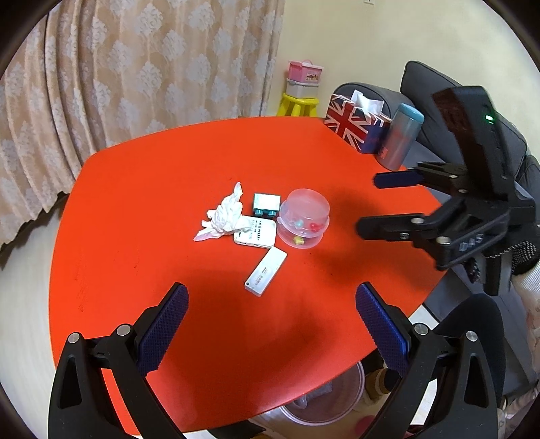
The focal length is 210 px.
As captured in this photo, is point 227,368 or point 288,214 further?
point 288,214

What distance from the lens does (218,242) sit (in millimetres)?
233

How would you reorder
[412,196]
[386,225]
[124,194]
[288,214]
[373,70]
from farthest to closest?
[373,70]
[412,196]
[124,194]
[288,214]
[386,225]

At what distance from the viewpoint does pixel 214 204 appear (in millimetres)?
271

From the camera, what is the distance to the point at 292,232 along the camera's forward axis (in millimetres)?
230

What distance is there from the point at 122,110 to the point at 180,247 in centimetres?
98.5

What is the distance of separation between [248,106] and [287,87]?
14.39 inches

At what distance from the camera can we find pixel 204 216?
0.836 feet

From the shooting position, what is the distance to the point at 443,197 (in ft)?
1.58

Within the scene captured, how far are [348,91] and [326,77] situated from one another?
3.537 ft

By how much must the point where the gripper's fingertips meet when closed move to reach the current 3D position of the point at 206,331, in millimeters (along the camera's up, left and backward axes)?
(-61, 61, -38)

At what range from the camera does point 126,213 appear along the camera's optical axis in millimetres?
238

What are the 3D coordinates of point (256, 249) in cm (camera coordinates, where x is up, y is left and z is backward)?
(-2.3, 1.8, -23.5)

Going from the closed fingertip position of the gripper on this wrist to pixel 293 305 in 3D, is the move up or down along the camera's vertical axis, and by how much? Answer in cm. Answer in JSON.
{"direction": "down", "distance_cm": 4.2}

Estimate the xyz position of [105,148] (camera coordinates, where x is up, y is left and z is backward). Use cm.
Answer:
(39.8, 82.4, -71.9)

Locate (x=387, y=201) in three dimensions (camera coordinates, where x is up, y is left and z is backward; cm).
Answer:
(5.0, -21.0, -33.5)

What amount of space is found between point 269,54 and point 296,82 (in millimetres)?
323

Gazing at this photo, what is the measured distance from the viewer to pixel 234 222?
0.714 feet

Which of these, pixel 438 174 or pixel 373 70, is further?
pixel 373 70

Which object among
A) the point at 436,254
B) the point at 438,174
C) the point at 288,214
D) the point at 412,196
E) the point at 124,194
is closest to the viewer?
the point at 436,254

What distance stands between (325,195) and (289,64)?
138.9cm

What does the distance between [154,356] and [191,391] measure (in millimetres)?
111

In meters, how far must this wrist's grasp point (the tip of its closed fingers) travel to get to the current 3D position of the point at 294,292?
0.09

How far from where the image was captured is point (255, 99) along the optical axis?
120.1 cm

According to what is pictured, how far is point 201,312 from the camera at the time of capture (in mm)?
179

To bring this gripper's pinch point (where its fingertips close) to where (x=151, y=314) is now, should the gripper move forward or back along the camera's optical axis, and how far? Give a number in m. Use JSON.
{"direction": "back", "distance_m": 0.055}
